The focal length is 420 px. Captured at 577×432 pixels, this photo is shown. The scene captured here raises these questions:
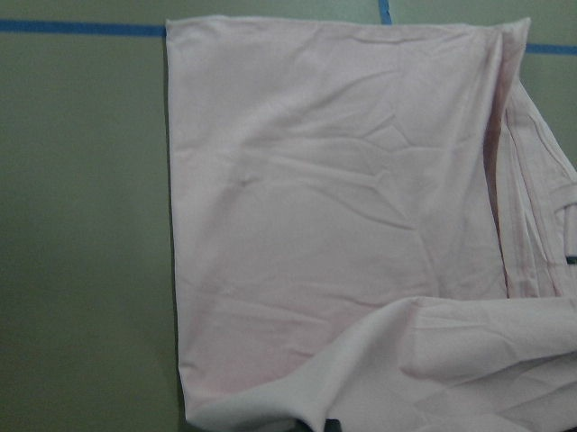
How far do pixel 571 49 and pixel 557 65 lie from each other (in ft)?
0.09

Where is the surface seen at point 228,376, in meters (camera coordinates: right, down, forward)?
(-0.043, 0.114, 0.302)

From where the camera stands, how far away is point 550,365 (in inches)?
12.12

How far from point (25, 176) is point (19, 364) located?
0.428 feet

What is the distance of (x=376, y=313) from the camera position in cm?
28.5

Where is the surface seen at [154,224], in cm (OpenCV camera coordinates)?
(-10.0, 0.5, 31.2)

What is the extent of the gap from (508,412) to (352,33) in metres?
0.33

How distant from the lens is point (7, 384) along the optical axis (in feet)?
0.91

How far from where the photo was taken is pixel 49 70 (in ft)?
1.04

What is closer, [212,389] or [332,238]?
[212,389]

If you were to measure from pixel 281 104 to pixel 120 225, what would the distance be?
0.16 m

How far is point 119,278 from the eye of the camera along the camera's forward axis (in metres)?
0.30

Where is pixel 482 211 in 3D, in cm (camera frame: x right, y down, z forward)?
(16.7, -0.6, 36.2)

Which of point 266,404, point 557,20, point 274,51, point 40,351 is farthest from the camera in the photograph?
point 557,20

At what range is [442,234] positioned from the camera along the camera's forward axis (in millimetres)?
352

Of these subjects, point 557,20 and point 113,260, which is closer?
point 113,260

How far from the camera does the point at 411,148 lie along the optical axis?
359mm

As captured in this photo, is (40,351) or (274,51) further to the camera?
(274,51)

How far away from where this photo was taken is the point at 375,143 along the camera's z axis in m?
0.35

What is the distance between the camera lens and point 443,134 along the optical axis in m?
0.37

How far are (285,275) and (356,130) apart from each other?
5.37 inches

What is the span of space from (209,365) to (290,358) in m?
0.06

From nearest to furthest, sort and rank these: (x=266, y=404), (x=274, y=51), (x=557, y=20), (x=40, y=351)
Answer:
(x=266, y=404), (x=40, y=351), (x=274, y=51), (x=557, y=20)
